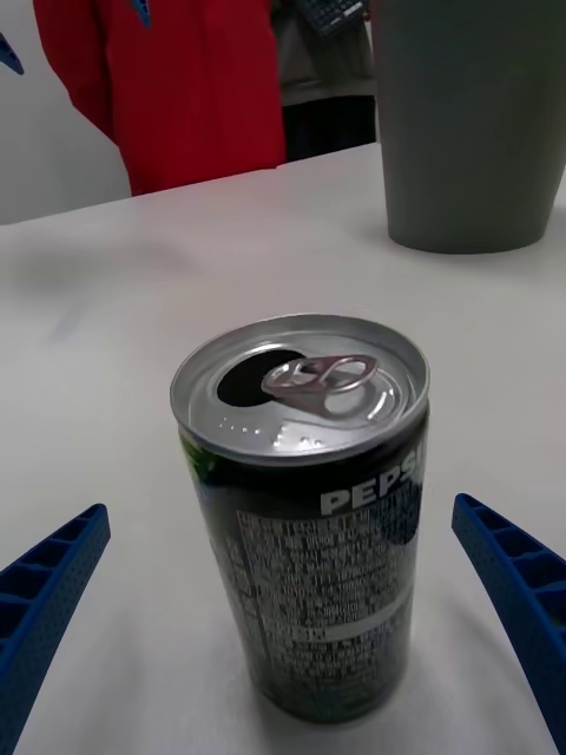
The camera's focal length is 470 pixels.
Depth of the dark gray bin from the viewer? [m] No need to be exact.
0.35 metres
